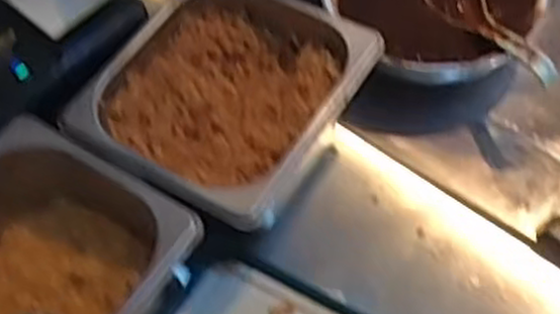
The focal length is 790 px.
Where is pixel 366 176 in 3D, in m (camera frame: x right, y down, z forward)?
(0.065, 0.015, 0.597)

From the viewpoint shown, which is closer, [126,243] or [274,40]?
[126,243]

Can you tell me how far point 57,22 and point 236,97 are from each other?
5.61 inches

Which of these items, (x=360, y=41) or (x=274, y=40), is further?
(x=274, y=40)

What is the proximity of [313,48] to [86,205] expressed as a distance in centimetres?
19.8

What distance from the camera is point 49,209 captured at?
1.907 feet

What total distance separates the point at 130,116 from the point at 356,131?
0.17 meters

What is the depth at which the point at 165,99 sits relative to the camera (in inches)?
22.19

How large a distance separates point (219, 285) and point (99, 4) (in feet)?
0.74

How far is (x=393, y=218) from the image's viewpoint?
1.930 feet

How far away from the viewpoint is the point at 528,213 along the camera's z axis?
1.859ft

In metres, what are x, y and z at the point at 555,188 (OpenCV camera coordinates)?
(0.206, 0.024, 0.583)

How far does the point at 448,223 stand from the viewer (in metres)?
0.57

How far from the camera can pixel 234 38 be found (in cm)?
61.0

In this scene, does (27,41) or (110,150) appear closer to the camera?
(110,150)

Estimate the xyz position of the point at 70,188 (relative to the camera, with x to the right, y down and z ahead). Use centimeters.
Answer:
(-15.0, 2.2, 57.8)

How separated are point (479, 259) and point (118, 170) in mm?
258

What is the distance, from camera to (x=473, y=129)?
0.61 m

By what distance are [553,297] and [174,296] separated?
0.857 feet

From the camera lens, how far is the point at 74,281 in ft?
1.81

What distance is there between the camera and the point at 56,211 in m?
0.58
